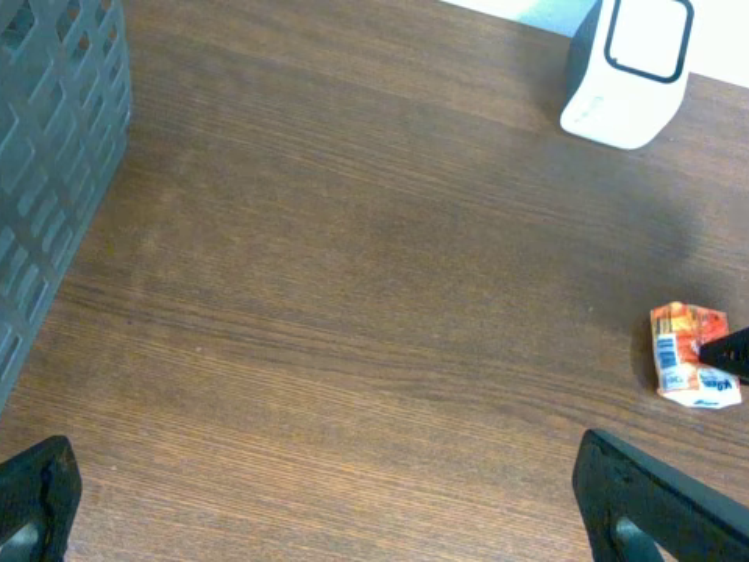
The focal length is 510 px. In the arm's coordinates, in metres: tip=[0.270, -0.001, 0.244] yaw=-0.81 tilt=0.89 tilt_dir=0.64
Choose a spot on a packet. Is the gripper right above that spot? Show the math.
Packet: pixel (698, 384)
Going straight down, the gripper lands at: (269, 496)
Error right in the picture ~ 0.309 m
Error up in the picture ~ 0.076 m
Picture right, in the arm's axes = (cos(yaw), sin(yaw)) = (cos(-0.81), sin(-0.81)) = (0.689, -0.724)
Picture up, in the arm's axes = (-sin(yaw), cos(yaw)) = (0.724, 0.689)
Move = error right * picture right + error up * picture up = 0.309 * (0.689, -0.724) + 0.076 * (0.724, 0.689) = (0.268, -0.171) m
Goal = tip + move = (0.270, -0.001) + (0.268, -0.171) = (0.538, -0.172) m
Length of the move = sqrt(0.268**2 + (-0.171)**2) = 0.318 m
Lined up (within 0.02 m)? 0.318 >= 0.02, so no
